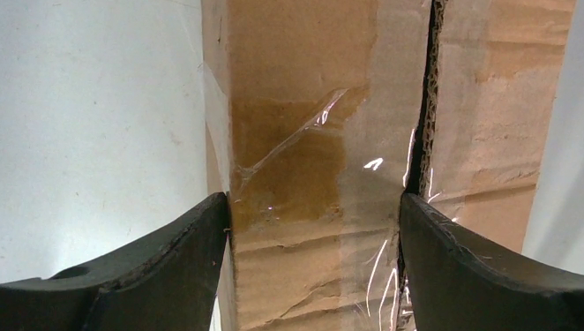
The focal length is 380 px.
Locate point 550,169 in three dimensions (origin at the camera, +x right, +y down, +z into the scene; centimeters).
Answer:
(34.0, 0.6, 47.1)

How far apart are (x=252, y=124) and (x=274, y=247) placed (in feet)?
0.144

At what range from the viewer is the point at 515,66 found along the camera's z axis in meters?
0.140

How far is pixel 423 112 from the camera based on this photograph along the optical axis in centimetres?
13.2

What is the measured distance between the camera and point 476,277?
0.243ft

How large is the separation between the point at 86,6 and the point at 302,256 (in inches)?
9.45

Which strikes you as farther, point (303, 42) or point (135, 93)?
point (135, 93)

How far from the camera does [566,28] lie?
14.4cm

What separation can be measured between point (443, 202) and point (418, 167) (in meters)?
0.018

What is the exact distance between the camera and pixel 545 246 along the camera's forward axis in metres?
0.516

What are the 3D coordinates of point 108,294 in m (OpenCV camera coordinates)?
(-0.030, 0.021, 0.066)

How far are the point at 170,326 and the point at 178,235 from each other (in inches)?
0.88

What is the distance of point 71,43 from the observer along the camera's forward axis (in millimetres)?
271

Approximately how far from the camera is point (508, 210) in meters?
0.160

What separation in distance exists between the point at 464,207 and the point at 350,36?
8.4cm

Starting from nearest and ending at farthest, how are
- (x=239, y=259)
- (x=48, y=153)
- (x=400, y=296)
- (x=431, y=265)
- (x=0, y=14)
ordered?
(x=431, y=265) < (x=239, y=259) < (x=400, y=296) < (x=0, y=14) < (x=48, y=153)

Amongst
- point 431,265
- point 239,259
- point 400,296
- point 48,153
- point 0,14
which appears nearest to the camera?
point 431,265

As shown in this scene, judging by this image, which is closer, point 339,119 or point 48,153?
point 339,119

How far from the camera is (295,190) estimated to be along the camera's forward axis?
0.128m

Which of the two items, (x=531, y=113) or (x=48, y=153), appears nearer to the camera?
(x=531, y=113)

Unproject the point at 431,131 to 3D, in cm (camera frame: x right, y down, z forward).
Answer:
(5.1, -1.2, 13.3)

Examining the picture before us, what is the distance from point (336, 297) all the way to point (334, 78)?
0.271 feet

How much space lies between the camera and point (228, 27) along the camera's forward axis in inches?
4.20
